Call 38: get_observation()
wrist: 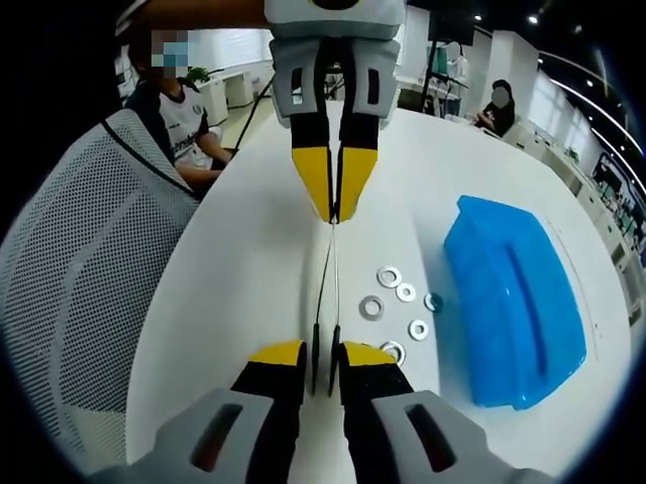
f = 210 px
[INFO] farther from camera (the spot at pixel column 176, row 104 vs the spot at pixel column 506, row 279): the spot at pixel column 176, row 104
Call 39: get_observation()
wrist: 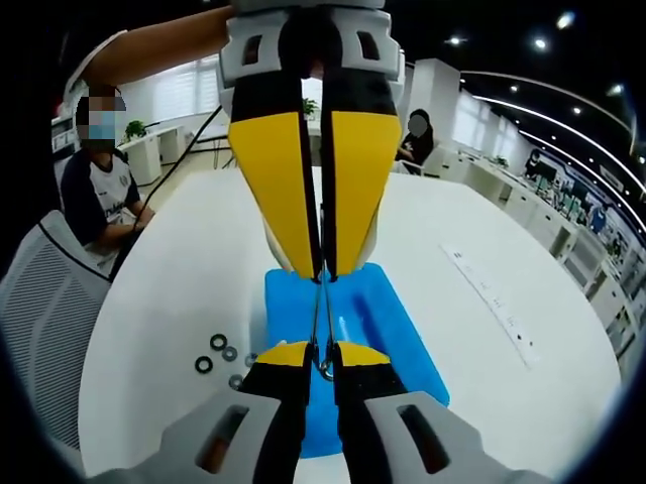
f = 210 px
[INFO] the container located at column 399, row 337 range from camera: 17.6 cm
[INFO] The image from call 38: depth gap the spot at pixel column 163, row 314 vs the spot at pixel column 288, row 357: 4.4 cm
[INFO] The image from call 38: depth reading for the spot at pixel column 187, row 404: 9.0 cm
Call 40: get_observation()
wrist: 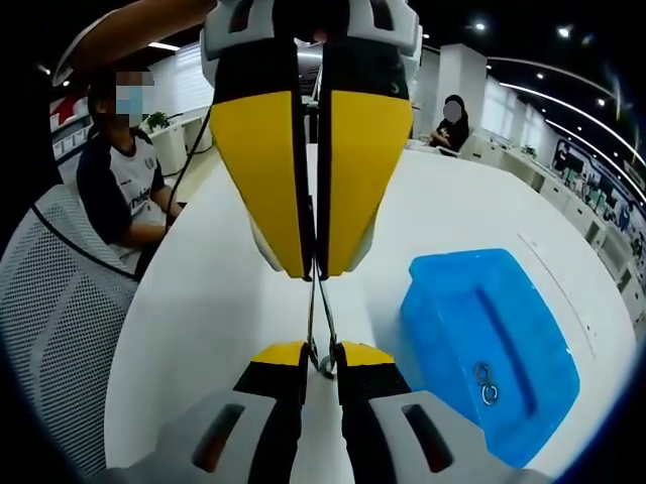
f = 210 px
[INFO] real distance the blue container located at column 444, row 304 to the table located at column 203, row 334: 20.6 cm
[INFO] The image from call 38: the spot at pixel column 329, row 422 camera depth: 9.5 cm
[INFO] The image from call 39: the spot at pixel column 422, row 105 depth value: 304.5 cm
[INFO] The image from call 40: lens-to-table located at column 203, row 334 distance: 13.9 cm
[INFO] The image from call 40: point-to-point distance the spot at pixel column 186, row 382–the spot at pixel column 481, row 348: 23.4 cm
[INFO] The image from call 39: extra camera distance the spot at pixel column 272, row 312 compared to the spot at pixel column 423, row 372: 4.3 cm
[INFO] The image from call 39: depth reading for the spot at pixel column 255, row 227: 35.3 cm
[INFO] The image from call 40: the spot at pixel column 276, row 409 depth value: 5.2 cm
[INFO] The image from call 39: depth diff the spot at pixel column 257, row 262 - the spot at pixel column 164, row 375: 15.1 cm
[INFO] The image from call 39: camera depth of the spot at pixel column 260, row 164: 5.3 cm
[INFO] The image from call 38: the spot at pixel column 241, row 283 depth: 15.4 cm
